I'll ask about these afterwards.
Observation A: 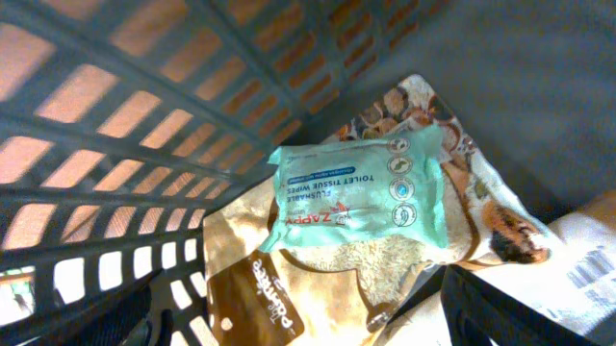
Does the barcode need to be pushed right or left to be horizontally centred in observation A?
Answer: left
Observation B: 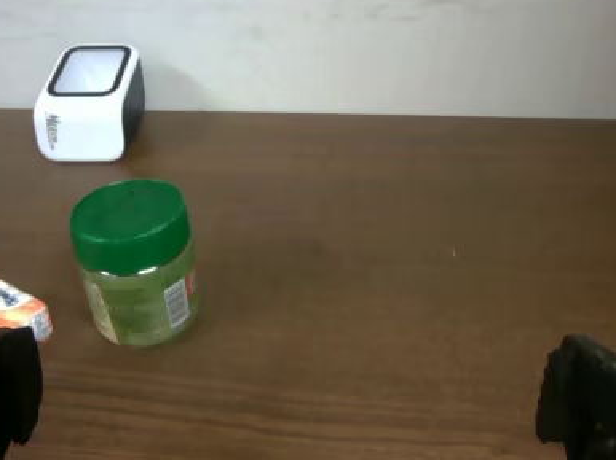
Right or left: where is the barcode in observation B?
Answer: left
